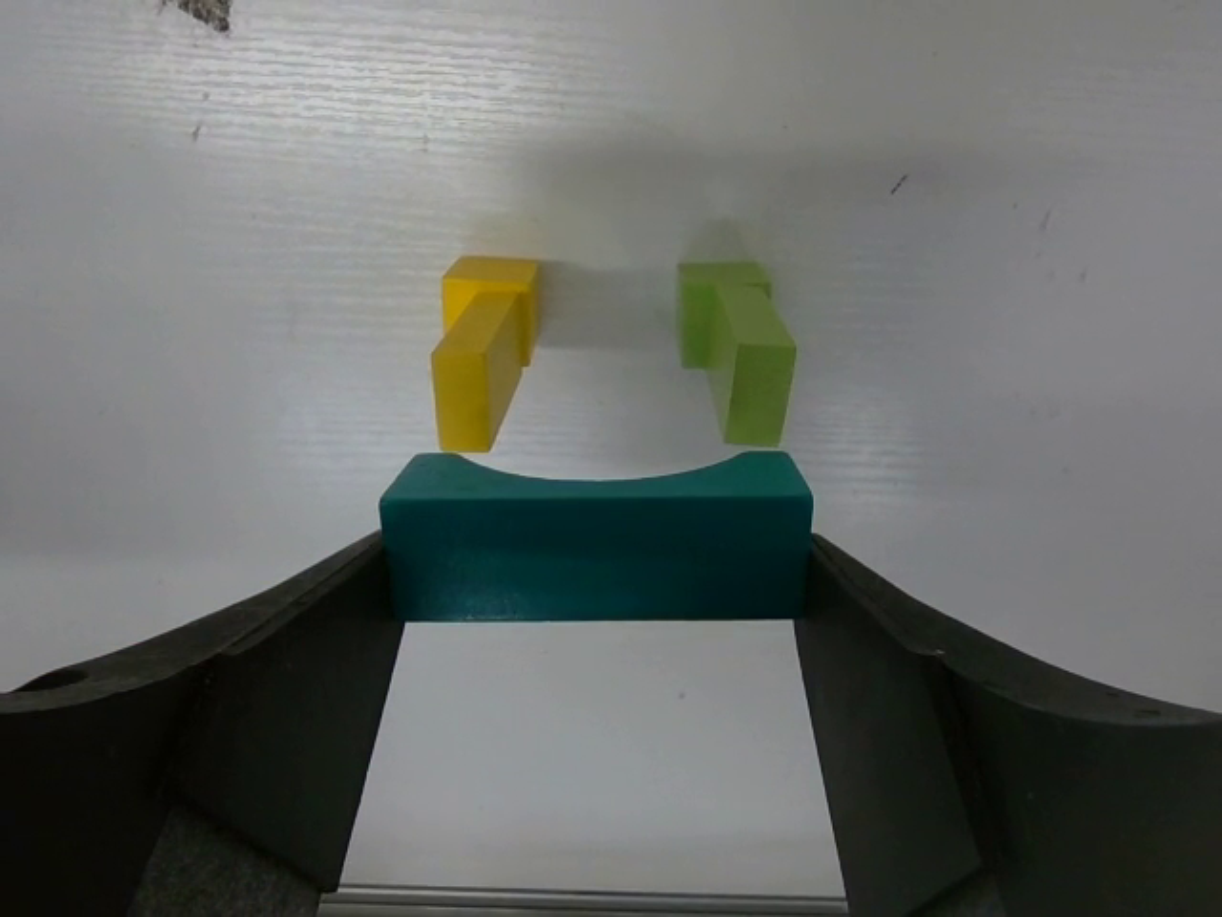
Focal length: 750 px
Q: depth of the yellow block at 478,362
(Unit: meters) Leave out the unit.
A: 0.17
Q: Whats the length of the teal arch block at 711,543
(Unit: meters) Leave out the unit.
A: 0.08
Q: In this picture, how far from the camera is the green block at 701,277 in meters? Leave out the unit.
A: 0.21
